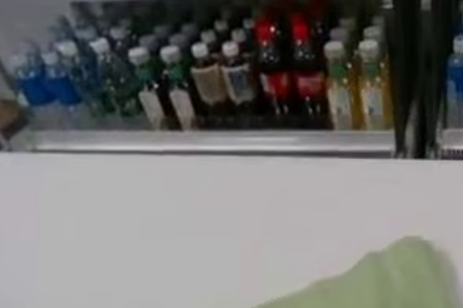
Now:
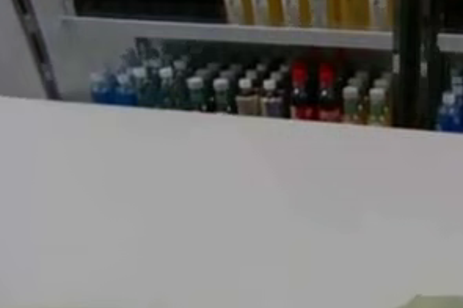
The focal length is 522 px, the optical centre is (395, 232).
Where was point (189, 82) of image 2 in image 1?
[131, 55]
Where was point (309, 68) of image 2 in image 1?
[280, 21]
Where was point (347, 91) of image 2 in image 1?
[330, 48]
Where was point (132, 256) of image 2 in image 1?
out of view
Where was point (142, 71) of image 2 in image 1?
[71, 47]
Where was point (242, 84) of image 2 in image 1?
[196, 51]
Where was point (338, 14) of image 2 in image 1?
out of view
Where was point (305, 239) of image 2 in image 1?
out of view
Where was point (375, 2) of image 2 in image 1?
out of view
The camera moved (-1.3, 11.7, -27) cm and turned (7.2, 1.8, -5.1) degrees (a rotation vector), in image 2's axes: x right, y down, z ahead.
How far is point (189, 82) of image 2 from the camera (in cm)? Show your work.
In image 1: (131, 55)
Lens distortion: small
With the camera's turn undone = (131, 55) rotated by (-7.2, -1.8, 5.1) degrees = (134, 101)
Parallax in x = 134 - 189 = -55 px
Pixels from centre = 134 - 395 = -261 px
Depth = (focal length * move right - pixels from centre * move ahead) / parallax = (522 * (-1.3) - (-261) * (-27)) / (-55) = (-678.6 - 7047) / (-55) = -7725.6 / (-55) = 140.5 cm
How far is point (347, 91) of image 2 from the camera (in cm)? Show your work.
In image 1: (330, 48)
Lens distortion: small
With the camera's turn undone = (330, 48) rotated by (-7.2, -1.8, 5.1) degrees = (329, 113)
Parallax in y = 113 - 91 = 22 px
Pixels from centre = 113 - 232 = -119 px
Depth = (focal length * move down - pixels from centre * move ahead) / parallax = (522 * 11.7 - (-119) * (-27)) / 22 = (6107.4 - 3213) / 22 = 2894.4 / 22 = 131.6 cm
